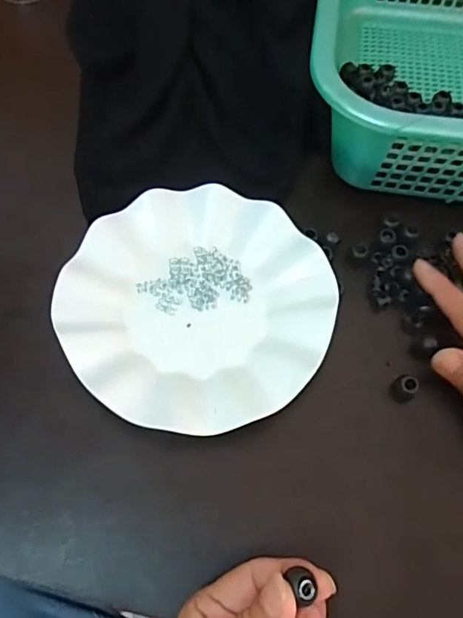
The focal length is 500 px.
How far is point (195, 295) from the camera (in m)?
0.338
